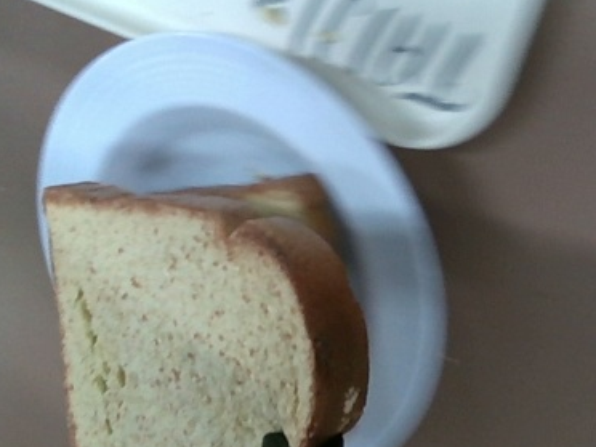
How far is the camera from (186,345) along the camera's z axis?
0.577ft

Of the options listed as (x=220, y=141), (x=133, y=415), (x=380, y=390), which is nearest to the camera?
(x=133, y=415)

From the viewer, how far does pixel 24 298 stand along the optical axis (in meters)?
0.423

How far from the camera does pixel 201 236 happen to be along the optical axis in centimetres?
16.4

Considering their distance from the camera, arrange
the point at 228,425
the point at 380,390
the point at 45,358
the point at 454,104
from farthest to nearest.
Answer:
1. the point at 45,358
2. the point at 380,390
3. the point at 454,104
4. the point at 228,425

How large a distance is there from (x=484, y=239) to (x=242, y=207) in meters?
0.121

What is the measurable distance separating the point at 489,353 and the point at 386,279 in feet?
0.200

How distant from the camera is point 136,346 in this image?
190mm

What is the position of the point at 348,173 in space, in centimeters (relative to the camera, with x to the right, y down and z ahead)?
(2.0, -1.9, 24.0)

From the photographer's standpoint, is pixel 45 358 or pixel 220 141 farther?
pixel 45 358

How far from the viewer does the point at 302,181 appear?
0.252 meters

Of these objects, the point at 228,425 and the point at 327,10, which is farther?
the point at 327,10

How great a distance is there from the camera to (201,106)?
0.274m

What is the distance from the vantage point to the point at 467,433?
0.280m

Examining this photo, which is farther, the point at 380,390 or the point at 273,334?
the point at 380,390

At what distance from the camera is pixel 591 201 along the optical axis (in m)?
0.223

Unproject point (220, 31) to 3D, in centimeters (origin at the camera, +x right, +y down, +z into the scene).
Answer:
(-3.4, -8.6, 28.1)

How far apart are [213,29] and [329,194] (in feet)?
0.316

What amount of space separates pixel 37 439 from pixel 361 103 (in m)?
0.374

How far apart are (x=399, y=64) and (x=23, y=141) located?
0.243 meters

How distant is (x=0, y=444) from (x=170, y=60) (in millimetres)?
384

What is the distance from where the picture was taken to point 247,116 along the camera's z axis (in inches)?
10.29

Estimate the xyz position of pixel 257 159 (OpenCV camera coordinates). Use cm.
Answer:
(-1.8, -2.8, 27.8)
